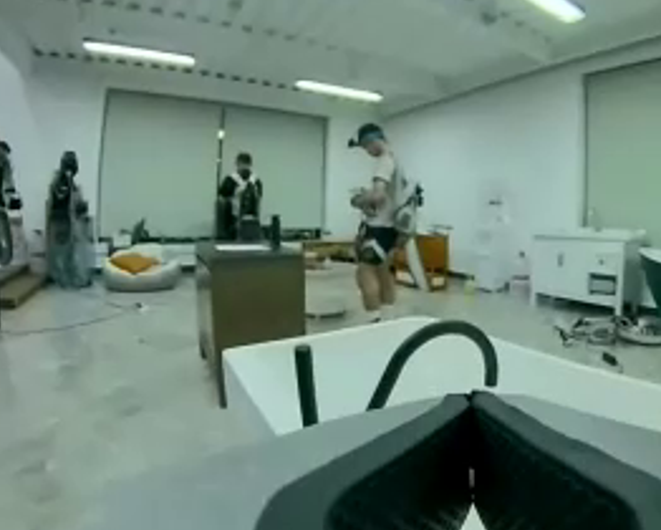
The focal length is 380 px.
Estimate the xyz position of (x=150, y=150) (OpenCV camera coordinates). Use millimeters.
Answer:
(-2607, -1527, 5360)

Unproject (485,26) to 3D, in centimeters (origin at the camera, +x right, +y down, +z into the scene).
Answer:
(126.3, -211.8, 276.4)

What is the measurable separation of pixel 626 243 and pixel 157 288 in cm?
498.2

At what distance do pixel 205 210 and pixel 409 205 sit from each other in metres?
3.97

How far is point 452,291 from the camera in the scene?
172.14 inches

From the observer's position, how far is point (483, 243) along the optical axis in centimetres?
427.7

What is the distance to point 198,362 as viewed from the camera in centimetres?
257.5

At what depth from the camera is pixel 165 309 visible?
3.86m

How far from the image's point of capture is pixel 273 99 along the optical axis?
5.61 metres

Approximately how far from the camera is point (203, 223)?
585.2 cm

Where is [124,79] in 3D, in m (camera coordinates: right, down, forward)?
(-2.971, -2.401, 4.957)

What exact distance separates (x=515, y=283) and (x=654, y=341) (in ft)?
6.63

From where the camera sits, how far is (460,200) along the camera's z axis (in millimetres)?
4908

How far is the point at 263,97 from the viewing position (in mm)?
5553

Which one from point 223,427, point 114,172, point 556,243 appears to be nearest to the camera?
point 223,427

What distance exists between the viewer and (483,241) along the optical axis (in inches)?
168.28

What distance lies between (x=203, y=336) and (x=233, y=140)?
3.94m

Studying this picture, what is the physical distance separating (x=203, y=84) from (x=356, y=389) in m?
5.38

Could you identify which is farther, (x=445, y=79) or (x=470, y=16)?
(x=445, y=79)

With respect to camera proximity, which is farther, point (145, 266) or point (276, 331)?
point (145, 266)

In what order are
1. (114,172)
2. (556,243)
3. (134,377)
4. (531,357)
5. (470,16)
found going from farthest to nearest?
(114,172) → (556,243) → (470,16) → (134,377) → (531,357)

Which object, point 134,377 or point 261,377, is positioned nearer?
point 261,377

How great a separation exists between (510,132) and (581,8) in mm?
2109
